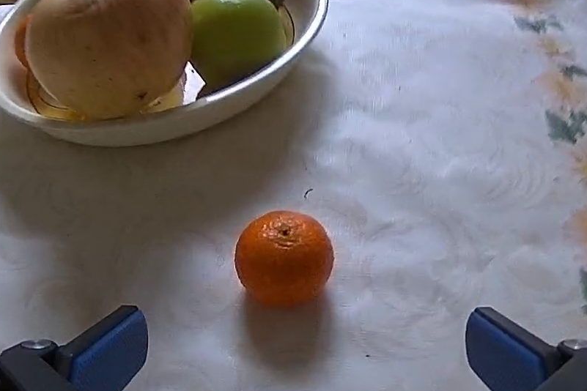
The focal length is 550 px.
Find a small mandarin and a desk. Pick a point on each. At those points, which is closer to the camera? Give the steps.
Small mandarin: pixel (285, 258), depth ~ 18.4 cm
Desk: pixel (442, 144), depth ~ 24.9 cm
Compare the depths: 18.4 < 24.9
Closer to the camera: small mandarin
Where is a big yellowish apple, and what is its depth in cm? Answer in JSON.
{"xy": [109, 38], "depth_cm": 18.6}
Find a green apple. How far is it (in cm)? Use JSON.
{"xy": [235, 34], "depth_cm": 23.8}
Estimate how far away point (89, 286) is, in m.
0.205
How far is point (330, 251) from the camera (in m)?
0.189
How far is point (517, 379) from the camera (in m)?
0.100
